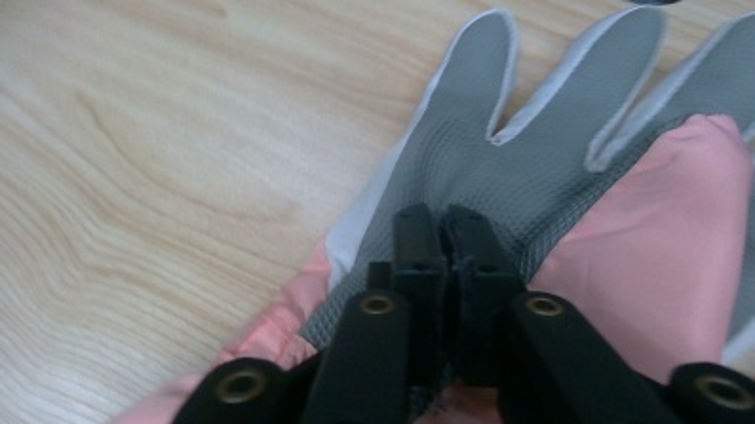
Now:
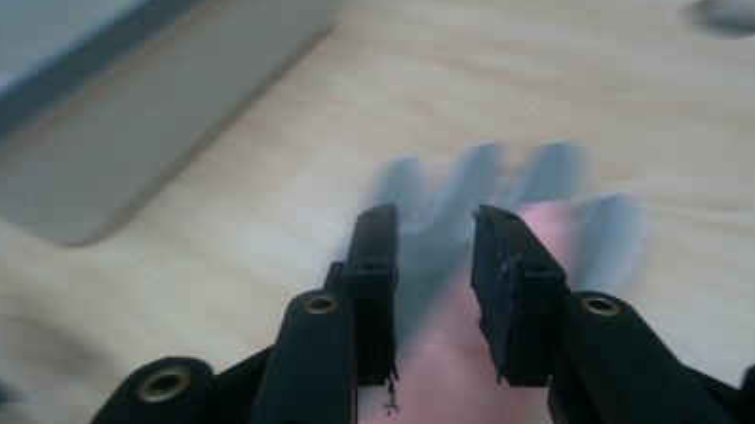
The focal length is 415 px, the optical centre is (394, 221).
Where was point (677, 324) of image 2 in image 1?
out of view
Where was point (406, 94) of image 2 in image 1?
[83, 88]
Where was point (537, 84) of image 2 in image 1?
[302, 79]
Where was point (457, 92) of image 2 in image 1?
[168, 89]
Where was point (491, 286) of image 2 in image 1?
on the gripper
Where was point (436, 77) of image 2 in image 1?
[144, 55]
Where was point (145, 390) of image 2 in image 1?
on the gripper
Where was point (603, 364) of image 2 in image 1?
on the gripper
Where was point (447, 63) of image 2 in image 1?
[171, 29]
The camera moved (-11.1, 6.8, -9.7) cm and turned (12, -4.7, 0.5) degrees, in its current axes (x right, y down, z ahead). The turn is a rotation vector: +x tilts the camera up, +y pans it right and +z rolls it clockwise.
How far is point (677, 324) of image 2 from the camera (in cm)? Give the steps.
Match in image 1: out of view, so can't triangulate
Estimated depth ≈ 17.2 cm
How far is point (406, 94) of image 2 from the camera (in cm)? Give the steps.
Match in image 1: (83, 88)
Lens distortion: small
Without the rotation = (83, 88) rotated by (-12, 4.7, -0.5) degrees = (144, 186)
Parallax in x = 144 − 406 = -262 px
Pixels from centre = 144 − 394 = -250 px
Depth = (focal length × move right − pixels from centre × move ahead) / parallax = (415 × (-11.1) − (-250) × (-9.7)) / (-262) = (-4606.5 − 2425) / (-262) = -7031.5 / (-262) = 26.8 cm
